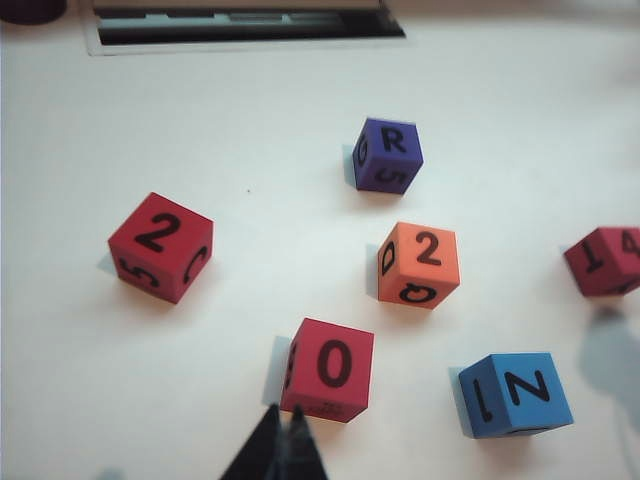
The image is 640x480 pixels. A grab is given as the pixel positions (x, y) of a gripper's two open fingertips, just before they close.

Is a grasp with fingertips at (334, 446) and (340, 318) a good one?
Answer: Yes

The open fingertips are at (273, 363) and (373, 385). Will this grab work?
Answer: Yes

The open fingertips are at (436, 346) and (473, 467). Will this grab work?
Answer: No

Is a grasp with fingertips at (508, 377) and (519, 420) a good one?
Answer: No

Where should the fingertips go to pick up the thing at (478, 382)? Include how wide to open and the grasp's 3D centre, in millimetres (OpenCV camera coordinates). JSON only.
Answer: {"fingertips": [[461, 356], [558, 440]], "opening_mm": 89, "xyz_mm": [136, 117, 343]}

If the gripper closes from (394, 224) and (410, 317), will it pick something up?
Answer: Yes

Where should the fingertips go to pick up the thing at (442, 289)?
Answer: [[370, 285], [457, 300]]

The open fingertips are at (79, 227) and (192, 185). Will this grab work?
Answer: No

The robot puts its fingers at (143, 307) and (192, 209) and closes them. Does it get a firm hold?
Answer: Yes

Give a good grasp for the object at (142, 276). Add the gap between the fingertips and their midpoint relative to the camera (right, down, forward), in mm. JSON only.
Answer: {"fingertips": [[118, 223], [211, 287]], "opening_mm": 88, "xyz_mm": [-123, 10, 341]}

